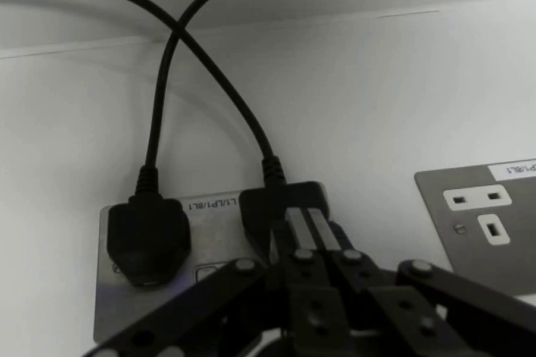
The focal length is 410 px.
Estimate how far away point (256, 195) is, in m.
0.238
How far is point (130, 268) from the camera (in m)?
0.225
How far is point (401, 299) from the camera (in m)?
0.098
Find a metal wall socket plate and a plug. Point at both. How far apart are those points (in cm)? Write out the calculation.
Metal wall socket plate: at (511, 266), depth ≈ 23.2 cm
Plug: at (149, 227), depth ≈ 23.1 cm
Offset across the image ≈ 20.8 cm
Depth offset = 23.2 - 23.1 = 0.1 cm
Distance = sqrt(offset across the image^2 + depth offset^2) = sqrt(20.8^2 + 0.1^2) = 20.8 cm
